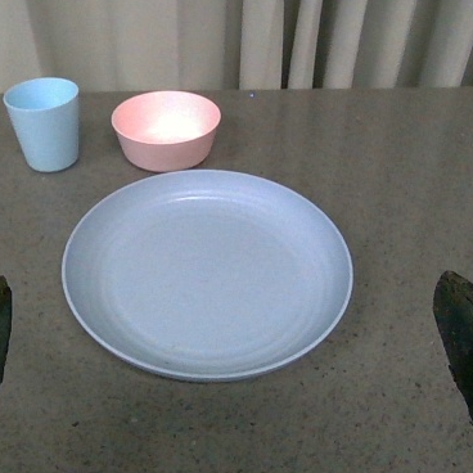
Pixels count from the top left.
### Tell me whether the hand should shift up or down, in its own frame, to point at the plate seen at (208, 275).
Down

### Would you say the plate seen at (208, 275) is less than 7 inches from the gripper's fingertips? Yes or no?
No

